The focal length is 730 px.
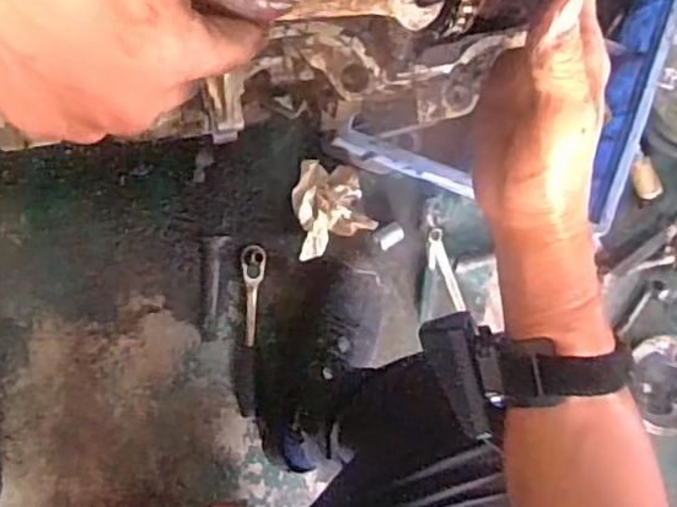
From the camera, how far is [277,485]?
83.8 centimetres

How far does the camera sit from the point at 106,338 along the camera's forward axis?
0.797m

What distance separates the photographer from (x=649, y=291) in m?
0.939

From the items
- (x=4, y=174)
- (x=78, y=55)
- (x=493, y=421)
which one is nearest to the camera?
(x=78, y=55)

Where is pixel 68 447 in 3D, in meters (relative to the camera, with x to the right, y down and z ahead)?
(-0.307, 0.220, 0.784)

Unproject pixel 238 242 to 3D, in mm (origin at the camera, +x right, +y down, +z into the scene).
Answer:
(-115, -12, 813)

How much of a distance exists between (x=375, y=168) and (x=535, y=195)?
51.9 cm

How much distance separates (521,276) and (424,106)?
0.105 meters

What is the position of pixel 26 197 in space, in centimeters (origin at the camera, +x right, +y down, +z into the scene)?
(-34.4, -6.2, 76.4)

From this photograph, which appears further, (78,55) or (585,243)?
(585,243)

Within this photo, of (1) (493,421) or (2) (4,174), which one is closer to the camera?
(1) (493,421)

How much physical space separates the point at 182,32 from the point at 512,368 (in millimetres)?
261

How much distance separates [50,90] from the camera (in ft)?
0.735

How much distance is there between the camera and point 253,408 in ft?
2.713

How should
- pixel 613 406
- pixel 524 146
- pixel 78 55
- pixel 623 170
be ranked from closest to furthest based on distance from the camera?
pixel 78 55, pixel 524 146, pixel 613 406, pixel 623 170

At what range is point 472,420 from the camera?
437 millimetres

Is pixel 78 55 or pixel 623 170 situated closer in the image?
pixel 78 55

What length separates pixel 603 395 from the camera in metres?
0.388

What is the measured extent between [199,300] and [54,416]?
0.688 feet

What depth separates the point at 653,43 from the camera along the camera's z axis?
85.3 centimetres

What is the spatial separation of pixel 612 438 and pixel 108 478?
23.31 inches

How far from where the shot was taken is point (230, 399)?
818mm

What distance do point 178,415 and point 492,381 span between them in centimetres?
48.1
